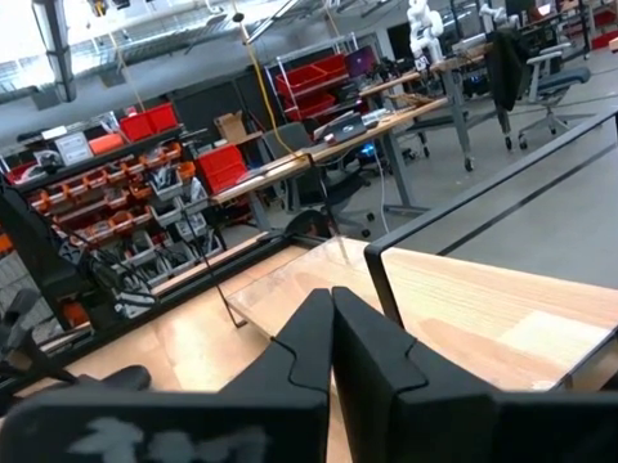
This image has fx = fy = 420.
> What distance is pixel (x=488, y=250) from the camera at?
2.46 m
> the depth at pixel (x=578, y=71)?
3.85 m
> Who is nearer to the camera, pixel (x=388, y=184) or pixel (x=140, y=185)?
Pixel (x=140, y=185)
